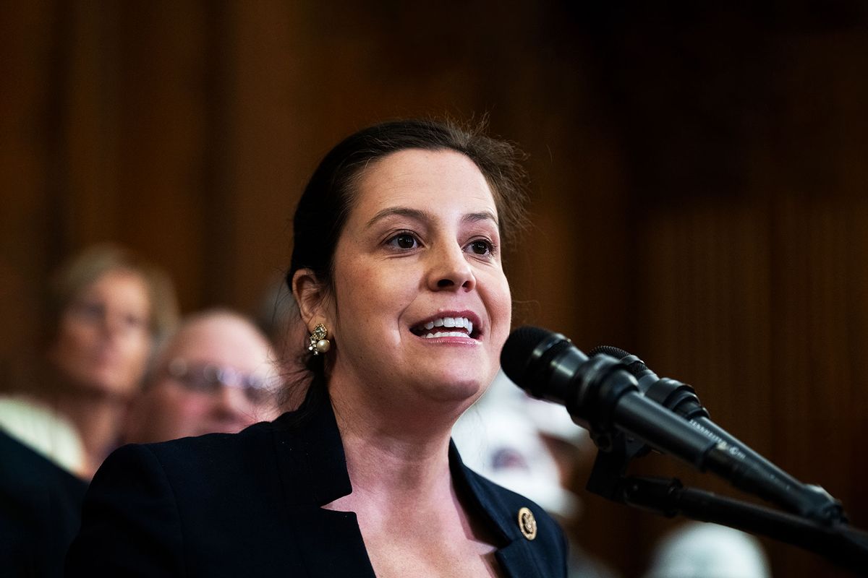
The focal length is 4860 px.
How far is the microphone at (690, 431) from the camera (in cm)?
296.5
